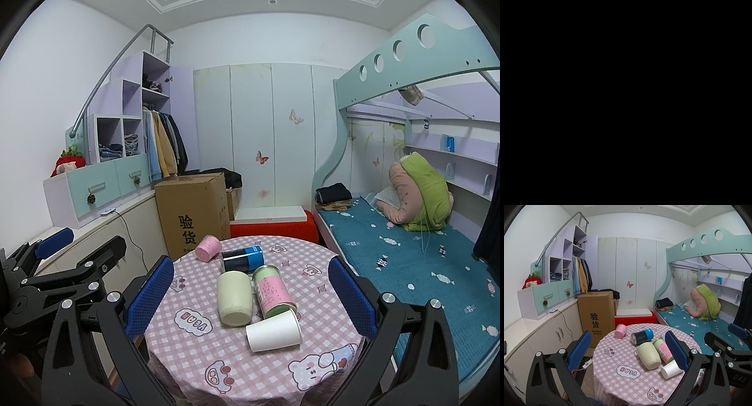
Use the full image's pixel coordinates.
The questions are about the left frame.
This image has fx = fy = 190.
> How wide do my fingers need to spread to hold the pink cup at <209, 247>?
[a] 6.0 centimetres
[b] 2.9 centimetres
a
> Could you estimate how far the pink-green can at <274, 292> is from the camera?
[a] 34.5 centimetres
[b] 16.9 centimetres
a
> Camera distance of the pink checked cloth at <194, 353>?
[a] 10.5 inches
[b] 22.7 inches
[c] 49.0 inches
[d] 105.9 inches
a
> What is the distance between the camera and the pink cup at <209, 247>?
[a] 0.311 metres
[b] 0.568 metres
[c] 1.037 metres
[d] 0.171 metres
b
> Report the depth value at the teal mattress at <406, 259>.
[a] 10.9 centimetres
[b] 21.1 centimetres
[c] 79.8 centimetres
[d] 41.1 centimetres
c
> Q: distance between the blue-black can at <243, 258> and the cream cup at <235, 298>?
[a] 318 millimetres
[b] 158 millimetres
b
